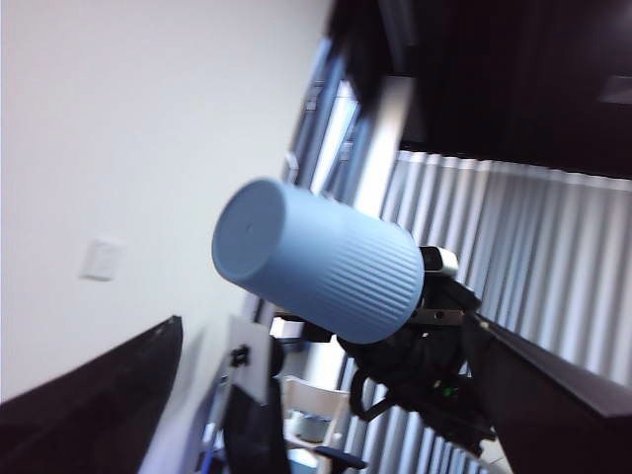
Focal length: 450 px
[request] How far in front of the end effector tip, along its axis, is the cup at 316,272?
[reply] Roughly 10.1 centimeters.
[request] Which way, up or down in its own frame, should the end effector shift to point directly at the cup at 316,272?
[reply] Down.
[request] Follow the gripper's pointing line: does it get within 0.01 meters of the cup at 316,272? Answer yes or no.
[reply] no
